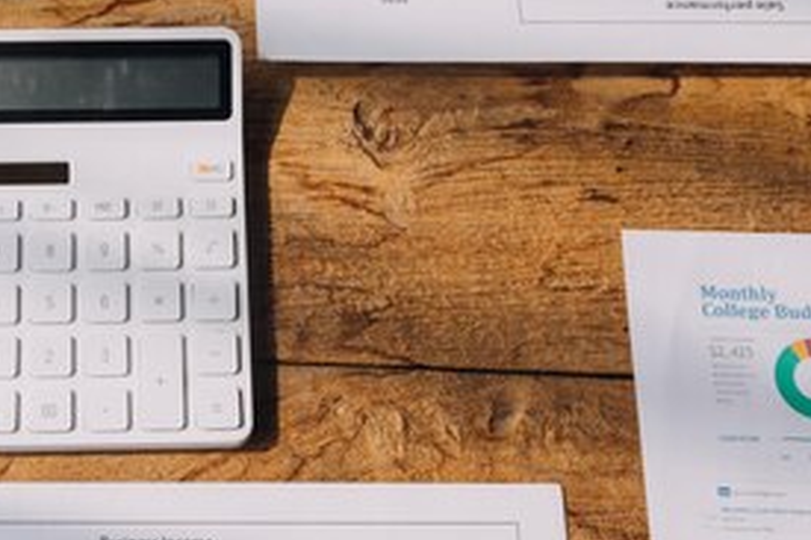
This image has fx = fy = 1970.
i need the depth for the calculator display screen @ (101, 81)
1: 134.0 centimeters
2: 74.7 centimeters
Answer: 2
i need the depth for the white calculator @ (104, 243)
1: 49.0 centimeters
2: 73.4 centimeters
Answer: 2
i need the depth for the point at (181, 411)
1: 21.6 centimeters
2: 71.5 centimeters
3: 39.3 centimeters
Answer: 2
i need the depth for the point at (1, 219)
1: 73.9 centimeters
2: 103.7 centimeters
3: 52.7 centimeters
4: 37.6 centimeters
Answer: 1
i need the depth for the point at (361, 69)
1: 43.9 centimeters
2: 77.5 centimeters
Answer: 2
i need the depth for the point at (750, 137)
1: 76.6 centimeters
2: 35.4 centimeters
3: 165.8 centimeters
Answer: 1
What's the as-the-crow-flies distance from the point at (181, 411) to the white calculator @ (104, 243)?
1: 7.1 centimeters
2: 3.2 centimeters
3: 1.5 centimeters
Answer: 1
